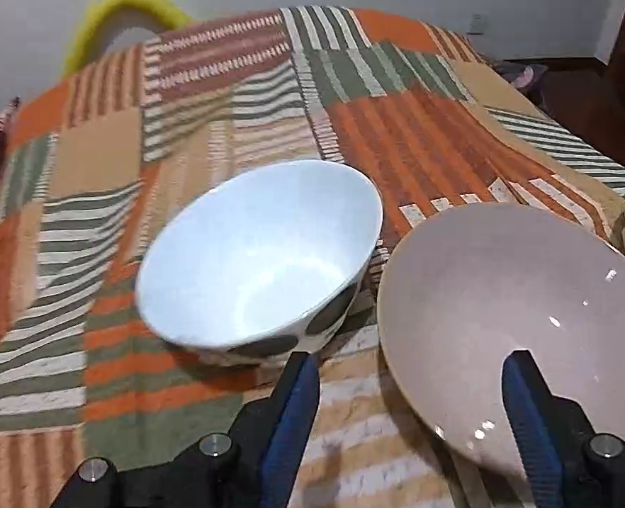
> From the camera's point of view, which is nearer: point (516, 66) or point (345, 268)? Tell me briefly.
Point (345, 268), I think.
> Taking 50 cm as the threshold, is point (92, 438) beyond it from the camera? Reply YES or NO.
NO
> How far apart, point to point, are point (92, 438) and point (479, 492)? Tell me briefly.
Around 21 cm.
> Depth of point (479, 492) from the viewer? Tell me briefly.
Close to 17 cm.
> Let me know the depth of point (345, 224). Tell me briefly.
Approximately 25 cm.
